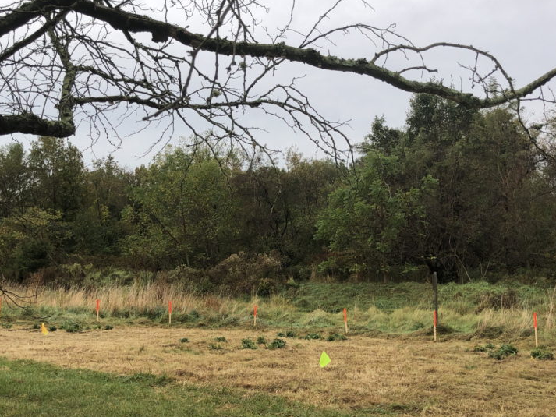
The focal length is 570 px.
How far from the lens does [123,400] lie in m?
6.27

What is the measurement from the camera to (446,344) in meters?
11.9

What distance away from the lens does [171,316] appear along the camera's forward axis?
52.7 feet

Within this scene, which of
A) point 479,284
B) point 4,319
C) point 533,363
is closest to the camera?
point 533,363

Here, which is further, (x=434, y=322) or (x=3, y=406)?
(x=434, y=322)

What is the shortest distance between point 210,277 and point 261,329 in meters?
7.82

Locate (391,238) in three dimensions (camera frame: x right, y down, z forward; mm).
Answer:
(4470, 1189, 23055)

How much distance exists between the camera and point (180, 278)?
21.6m

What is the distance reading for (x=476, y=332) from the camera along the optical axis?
1275 cm

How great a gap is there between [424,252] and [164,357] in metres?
16.1

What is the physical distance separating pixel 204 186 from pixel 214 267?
16.8ft

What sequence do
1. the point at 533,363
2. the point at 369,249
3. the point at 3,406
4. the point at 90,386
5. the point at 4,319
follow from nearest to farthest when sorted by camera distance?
the point at 3,406
the point at 90,386
the point at 533,363
the point at 4,319
the point at 369,249

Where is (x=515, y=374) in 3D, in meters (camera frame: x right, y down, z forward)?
(3.42, 2.40, 8.42)

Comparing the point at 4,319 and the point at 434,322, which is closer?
the point at 434,322

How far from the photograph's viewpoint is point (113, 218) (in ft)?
107

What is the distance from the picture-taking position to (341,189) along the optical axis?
67.2 ft

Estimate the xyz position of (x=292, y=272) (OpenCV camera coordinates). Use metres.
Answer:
(0.66, 2.90, 25.90)

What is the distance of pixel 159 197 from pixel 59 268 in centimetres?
546

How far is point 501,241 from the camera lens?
23.4 meters

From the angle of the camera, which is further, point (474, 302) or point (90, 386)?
point (474, 302)

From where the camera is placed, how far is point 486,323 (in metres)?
13.1

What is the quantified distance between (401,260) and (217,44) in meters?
22.7

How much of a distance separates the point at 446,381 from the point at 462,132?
64.9 feet
